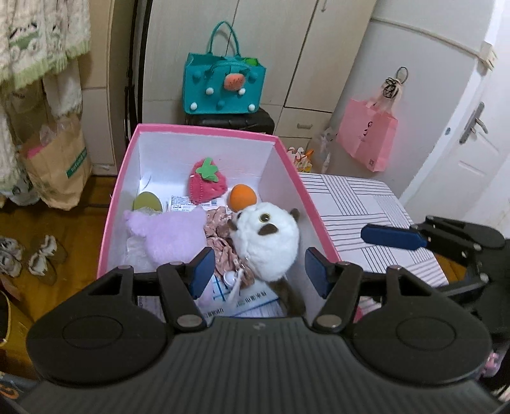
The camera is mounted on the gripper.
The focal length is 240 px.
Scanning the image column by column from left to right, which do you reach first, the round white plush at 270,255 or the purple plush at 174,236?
The purple plush.
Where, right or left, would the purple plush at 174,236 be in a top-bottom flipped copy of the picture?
Left.
